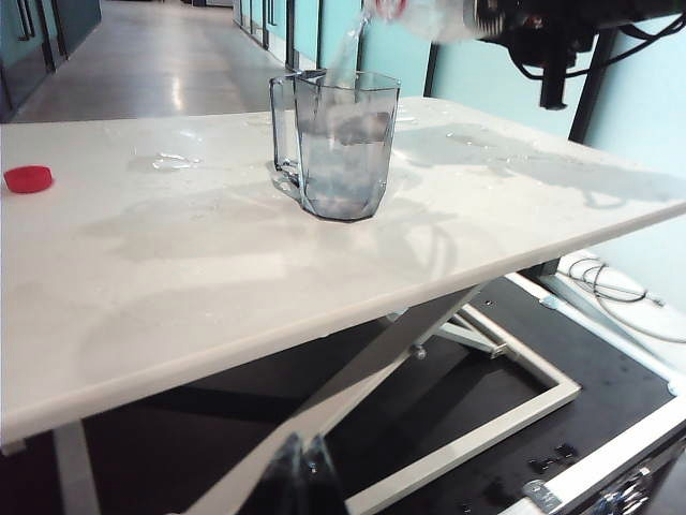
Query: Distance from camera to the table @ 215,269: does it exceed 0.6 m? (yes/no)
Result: No.
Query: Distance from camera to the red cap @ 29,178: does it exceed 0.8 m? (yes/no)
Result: No.
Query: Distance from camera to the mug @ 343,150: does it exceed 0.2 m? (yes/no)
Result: Yes.
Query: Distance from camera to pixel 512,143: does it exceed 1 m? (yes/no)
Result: No.
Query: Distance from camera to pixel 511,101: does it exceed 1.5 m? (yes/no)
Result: Yes.
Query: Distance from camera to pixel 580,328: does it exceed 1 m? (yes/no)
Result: No.
